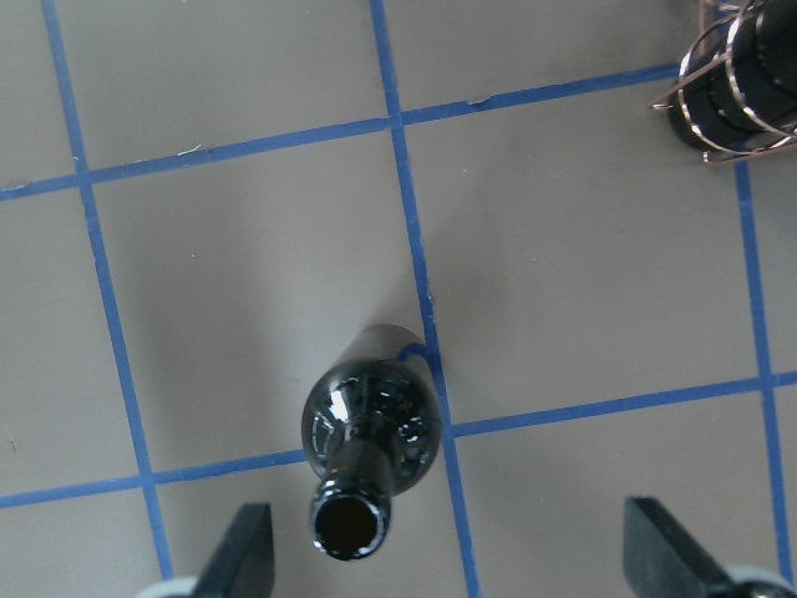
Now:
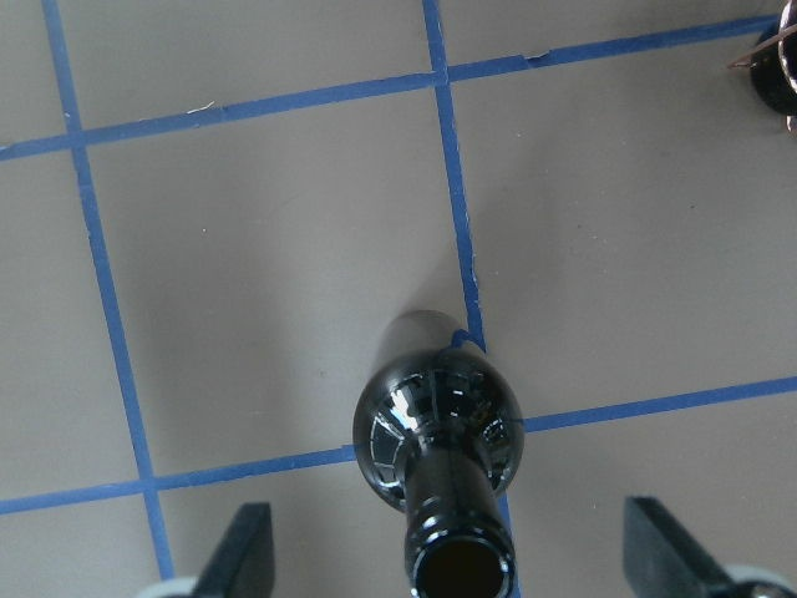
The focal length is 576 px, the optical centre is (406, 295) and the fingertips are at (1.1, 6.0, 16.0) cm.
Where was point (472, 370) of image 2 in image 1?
[400, 377]
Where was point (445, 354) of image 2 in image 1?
[380, 363]
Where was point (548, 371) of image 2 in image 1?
[497, 379]
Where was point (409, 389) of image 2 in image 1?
[345, 390]
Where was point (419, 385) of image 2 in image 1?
[354, 387]
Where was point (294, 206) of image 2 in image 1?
[271, 234]
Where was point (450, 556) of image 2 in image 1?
[340, 509]
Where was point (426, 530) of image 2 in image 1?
[325, 489]
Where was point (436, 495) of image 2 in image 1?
[339, 467]
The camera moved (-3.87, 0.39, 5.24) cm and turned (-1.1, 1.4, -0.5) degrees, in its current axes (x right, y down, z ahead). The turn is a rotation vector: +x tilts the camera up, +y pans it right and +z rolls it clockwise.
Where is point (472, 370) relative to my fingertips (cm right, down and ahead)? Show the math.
Same point in image 1: (400, 377)
Lens distortion: small
Corrected for the turn = (400, 377) rotated by (1.1, -1.4, 0.5) degrees = (385, 366)
Disparity in x = 385 - 472 = -87 px
Pixels from centre = 385 - 406 = -21 px
Depth = (focal length * move right - pixels from centre * move ahead) / disparity = (576 * (-3.87) - (-21) * 5.24) / (-87) = (-2229.12 - (-110.04)) / (-87) = -2119.08 / (-87) = 24.4 cm
Right of the camera = (x - centre x) * depth / focal length = (472 - 406) * 24.4 / 576 = 2.8 cm
Down from the camera = (y - centre y) * depth / focal length = (370 - 295) * 24.4 / 576 = 3.2 cm
Offset = (right, down, depth) - fingertips = (2.8, 3.2, 24.4) - (1.1, 6.0, 16.0) = (1.7, -2.8, 8.4) cm
Between the fingers? no
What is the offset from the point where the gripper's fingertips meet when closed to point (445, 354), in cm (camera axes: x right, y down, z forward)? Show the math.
Same point in image 1: (380, 363)
Lens distortion: small
Corrected for the turn = (380, 363) rotated by (1.1, -1.4, 0.5) degrees = (365, 352)
Disparity in x = 365 - 445 = -80 px
Pixels from centre = 365 - 406 = -41 px
Depth = (focal length * move right - pixels from centre * move ahead) / disparity = (576 * (-3.87) - (-41) * 5.24) / (-80) = (-2229.12 - (-214.84)) / (-80) = -2014.28 / (-80) = 25.2 cm
Right of the camera = (x - centre x) * depth / focal length = (445 - 406) * 25.2 / 576 = 1.7 cm
Down from the camera = (y - centre y) * depth / focal length = (354 - 295) * 25.2 / 576 = 2.6 cm
Offset = (right, down, depth) - fingertips = (1.7, 2.6, 25.2) - (1.1, 6.0, 16.0) = (0.6, -3.4, 9.2) cm
Between the fingers? no
